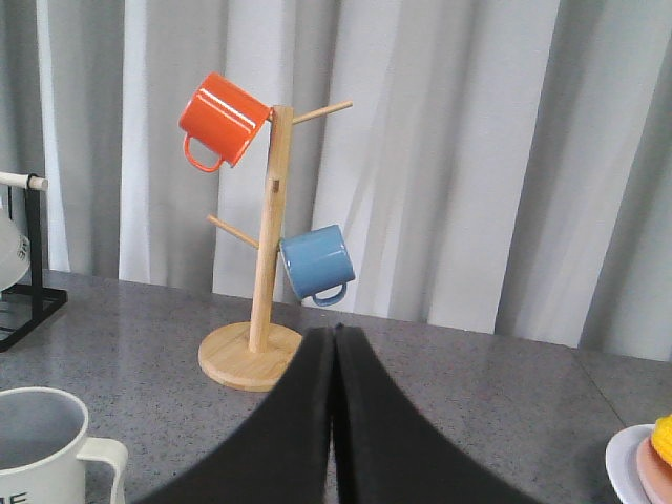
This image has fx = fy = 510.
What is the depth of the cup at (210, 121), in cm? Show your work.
Physical size ≈ 6.8 cm
Edge pixels: (187, 106), (247, 146)
Size in the image = √((247 - 187)² + (146 - 106)²) = 72 px
Depth = focal length × physical size / size in the image = 510 × 6.8 / 72 = 48.2 cm
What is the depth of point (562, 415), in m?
0.575
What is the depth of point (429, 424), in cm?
7.7
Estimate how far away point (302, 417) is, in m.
0.077
